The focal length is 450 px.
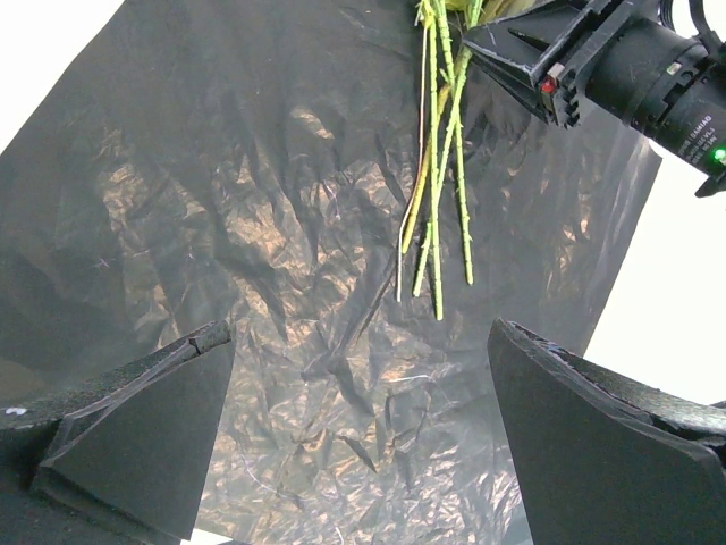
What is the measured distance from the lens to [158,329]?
28.8 cm

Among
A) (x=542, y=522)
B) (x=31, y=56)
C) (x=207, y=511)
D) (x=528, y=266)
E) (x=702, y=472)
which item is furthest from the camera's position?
(x=528, y=266)

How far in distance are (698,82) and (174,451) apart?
0.345 m

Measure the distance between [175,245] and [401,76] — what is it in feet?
0.715

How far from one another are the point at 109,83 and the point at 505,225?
333 mm

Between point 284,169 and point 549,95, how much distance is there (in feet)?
0.649

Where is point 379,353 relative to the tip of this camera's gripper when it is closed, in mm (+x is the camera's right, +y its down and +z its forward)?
(13, 44, 221)

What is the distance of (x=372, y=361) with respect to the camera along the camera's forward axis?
0.368m

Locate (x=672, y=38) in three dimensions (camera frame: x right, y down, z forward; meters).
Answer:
(0.194, -0.153, 0.280)

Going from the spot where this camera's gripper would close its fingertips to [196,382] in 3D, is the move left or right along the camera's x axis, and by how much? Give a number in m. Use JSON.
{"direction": "left", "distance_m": 0.043}

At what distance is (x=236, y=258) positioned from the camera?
0.309 metres

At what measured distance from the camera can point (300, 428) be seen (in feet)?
1.121

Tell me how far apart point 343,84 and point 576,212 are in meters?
0.284

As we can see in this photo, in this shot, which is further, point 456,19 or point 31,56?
point 456,19

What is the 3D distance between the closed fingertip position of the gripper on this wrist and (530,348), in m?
0.056

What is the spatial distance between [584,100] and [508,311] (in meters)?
0.197

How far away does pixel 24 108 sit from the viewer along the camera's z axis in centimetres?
24.5

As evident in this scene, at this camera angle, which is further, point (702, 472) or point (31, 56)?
point (31, 56)

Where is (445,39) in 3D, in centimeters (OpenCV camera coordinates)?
(6.4, -19.3, 35.6)

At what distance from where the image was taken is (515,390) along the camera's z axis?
12.5 cm

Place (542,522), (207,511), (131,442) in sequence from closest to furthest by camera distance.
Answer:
(131,442)
(542,522)
(207,511)

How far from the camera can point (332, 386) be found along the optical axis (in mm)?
352

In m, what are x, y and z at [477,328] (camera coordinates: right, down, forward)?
(0.104, 0.046, 0.417)

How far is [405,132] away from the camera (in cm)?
36.2

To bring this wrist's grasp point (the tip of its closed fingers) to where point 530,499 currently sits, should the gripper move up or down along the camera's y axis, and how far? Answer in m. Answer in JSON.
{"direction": "down", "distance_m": 0.040}

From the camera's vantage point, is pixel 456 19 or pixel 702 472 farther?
pixel 456 19

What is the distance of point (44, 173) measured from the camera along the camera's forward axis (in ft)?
0.829
